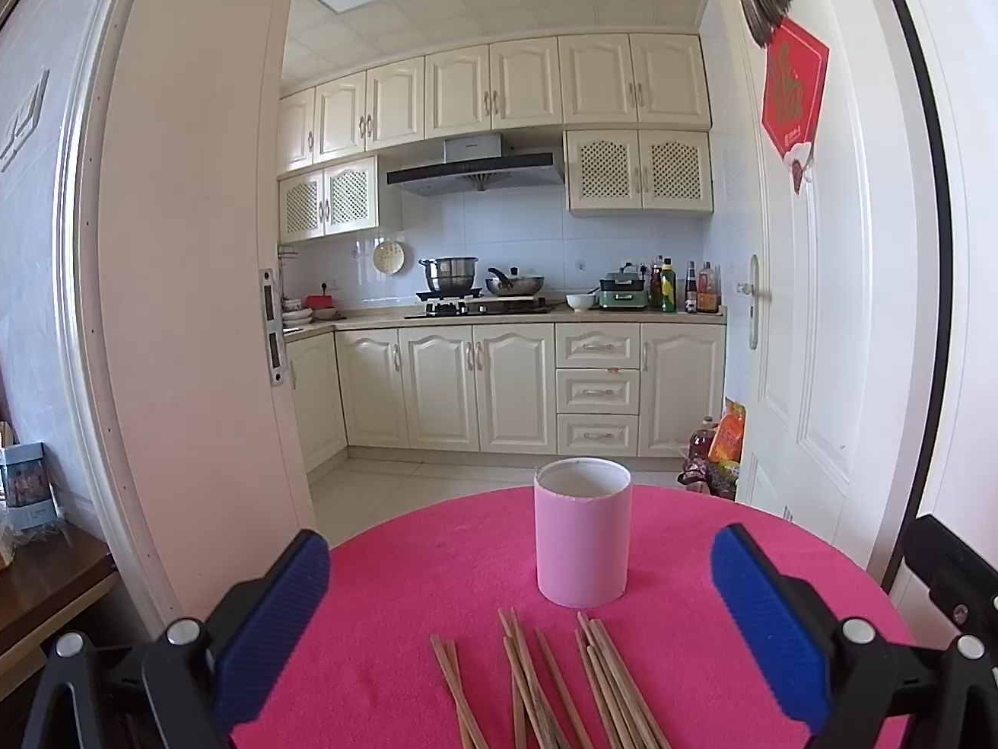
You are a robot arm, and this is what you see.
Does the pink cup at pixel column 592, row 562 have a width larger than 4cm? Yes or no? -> Yes
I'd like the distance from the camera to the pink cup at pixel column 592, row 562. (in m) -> About 0.353m
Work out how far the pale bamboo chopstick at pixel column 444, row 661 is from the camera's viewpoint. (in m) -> About 0.298m
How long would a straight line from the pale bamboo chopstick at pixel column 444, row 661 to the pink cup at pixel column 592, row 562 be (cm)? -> About 13.8cm
